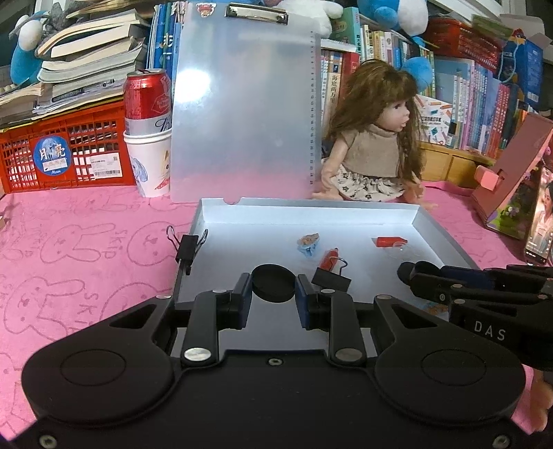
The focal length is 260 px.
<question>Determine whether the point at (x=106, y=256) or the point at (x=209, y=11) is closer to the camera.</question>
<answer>the point at (x=106, y=256)</answer>
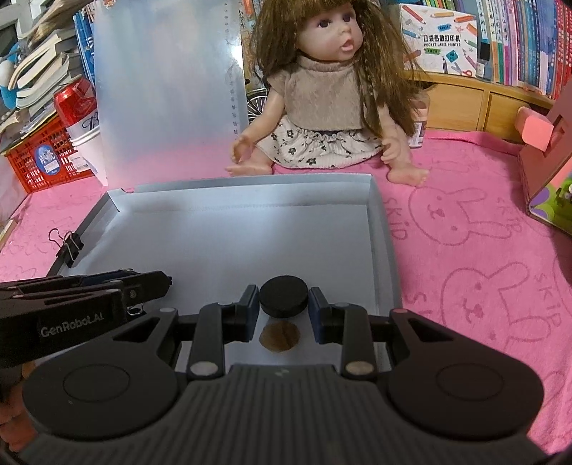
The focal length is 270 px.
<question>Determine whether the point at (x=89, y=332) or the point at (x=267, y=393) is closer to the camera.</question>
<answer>the point at (x=267, y=393)</answer>
